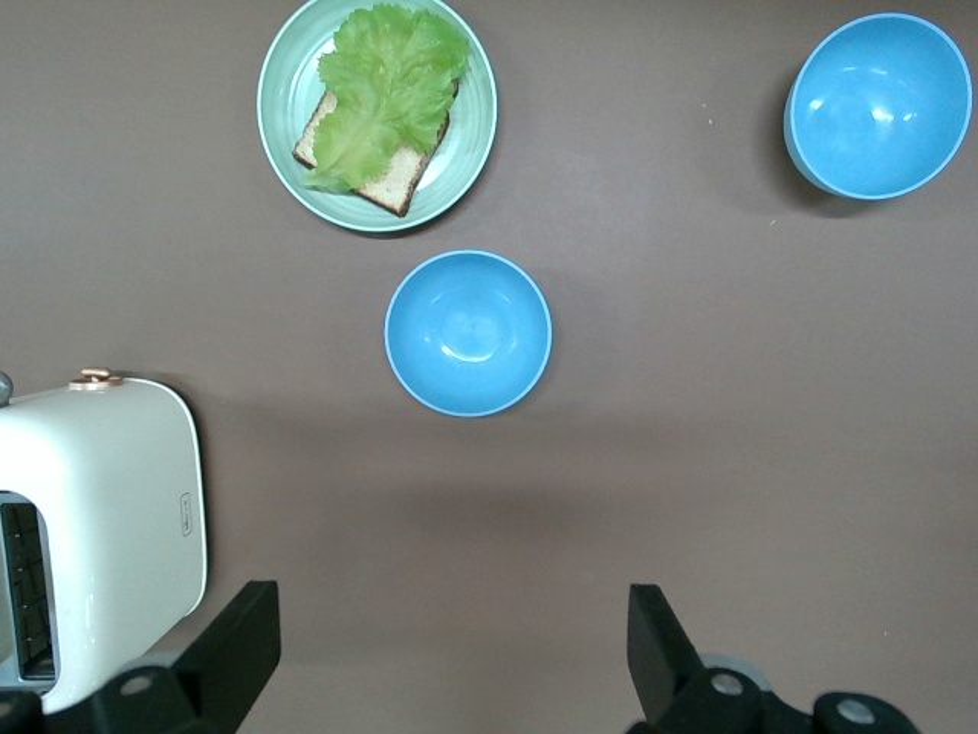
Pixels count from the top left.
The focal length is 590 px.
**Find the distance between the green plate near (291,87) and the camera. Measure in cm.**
Around 50.0 cm.

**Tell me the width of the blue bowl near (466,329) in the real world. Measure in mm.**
Around 135 mm.

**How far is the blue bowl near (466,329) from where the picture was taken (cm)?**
Around 51.9 cm.

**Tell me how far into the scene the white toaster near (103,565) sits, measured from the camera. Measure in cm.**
Around 41.5 cm.

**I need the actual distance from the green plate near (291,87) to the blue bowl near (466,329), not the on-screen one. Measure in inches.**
Around 10.0 in.

